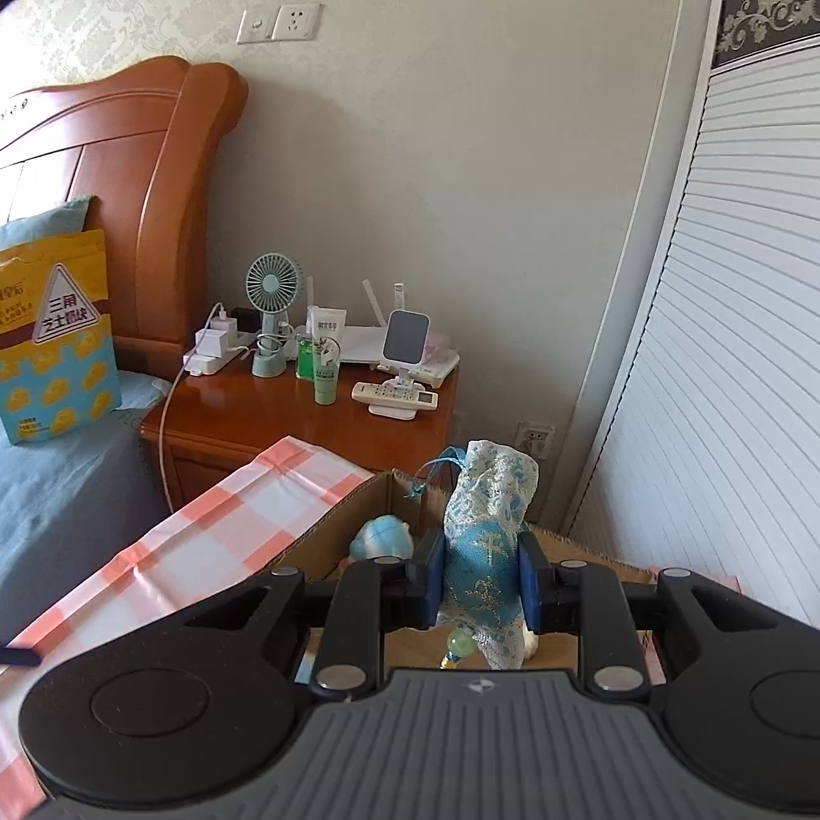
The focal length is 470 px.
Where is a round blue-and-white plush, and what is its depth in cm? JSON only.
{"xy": [386, 533], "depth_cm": 36.0}
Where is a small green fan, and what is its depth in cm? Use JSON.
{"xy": [274, 274], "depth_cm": 70.2}
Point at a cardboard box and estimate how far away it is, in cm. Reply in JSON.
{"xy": [320, 550], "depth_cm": 34.7}
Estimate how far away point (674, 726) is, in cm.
4.5
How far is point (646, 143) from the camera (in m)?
0.734
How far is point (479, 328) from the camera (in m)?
0.946
